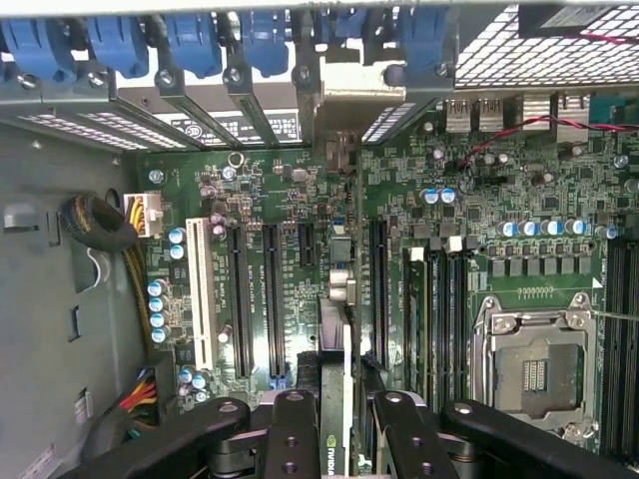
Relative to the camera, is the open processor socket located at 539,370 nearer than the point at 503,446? No
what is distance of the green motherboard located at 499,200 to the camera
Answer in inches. 9.0
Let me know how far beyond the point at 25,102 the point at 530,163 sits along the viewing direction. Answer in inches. 4.4
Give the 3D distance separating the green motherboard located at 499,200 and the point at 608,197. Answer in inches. 2.6
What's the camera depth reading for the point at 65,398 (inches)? 6.4
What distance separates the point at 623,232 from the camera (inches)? 9.0
